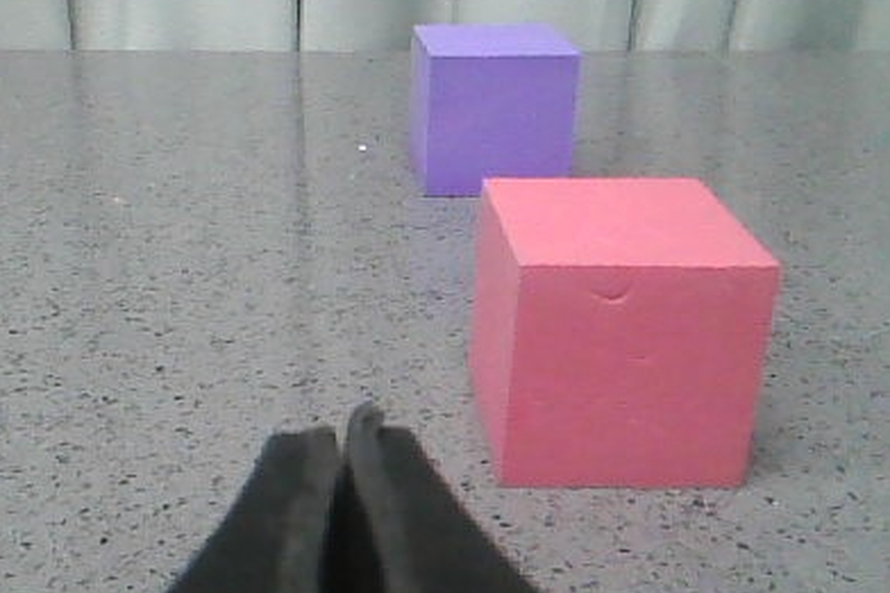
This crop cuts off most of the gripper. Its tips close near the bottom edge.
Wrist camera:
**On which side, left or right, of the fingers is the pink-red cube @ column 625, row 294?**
right

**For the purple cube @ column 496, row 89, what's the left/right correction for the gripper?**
6.8 centimeters right

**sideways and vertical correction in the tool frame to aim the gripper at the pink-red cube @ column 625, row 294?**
6.8 centimeters right; 2.7 centimeters down

